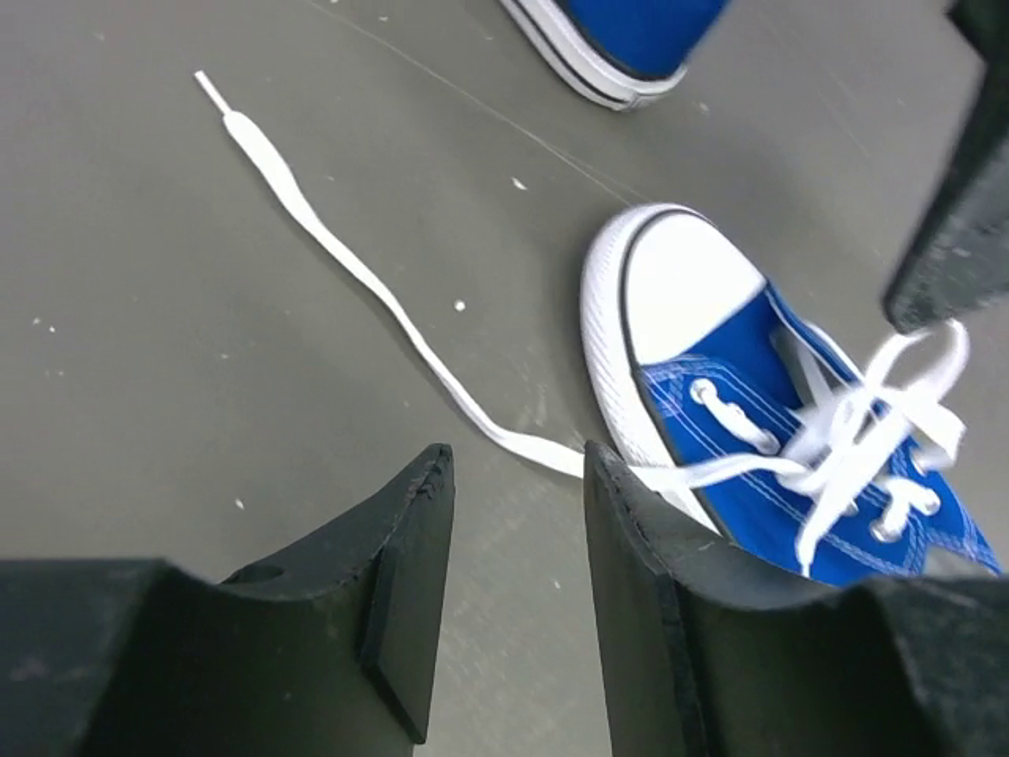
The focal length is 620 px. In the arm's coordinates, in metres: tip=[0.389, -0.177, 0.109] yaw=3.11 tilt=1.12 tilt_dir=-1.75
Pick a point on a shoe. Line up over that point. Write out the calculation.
Shoe: at (621, 51)
Going straight down, the gripper lands at: (448, 482)
Error right in the picture ≈ 0.061 m
Error up in the picture ≈ 0.175 m
Picture right, in the arm's axes = (cos(yaw), sin(yaw)) = (cos(3.11), sin(3.11)) = (-1.000, 0.032)
Picture up, in the arm's axes = (-sin(yaw), cos(yaw)) = (-0.032, -1.000)
Move = error right × picture right + error up × picture up = 0.061 × (-1.000, 0.032) + 0.175 × (-0.032, -1.000) = (-0.067, -0.173) m
Target = tip + move = (0.389, -0.177) + (-0.067, -0.173) = (0.322, -0.350) m
Length of the move = √((-0.067)² + (-0.173)²) = 0.186 m
Already lined up (within 0.02 m)? 0.186 ≥ 0.02, so no
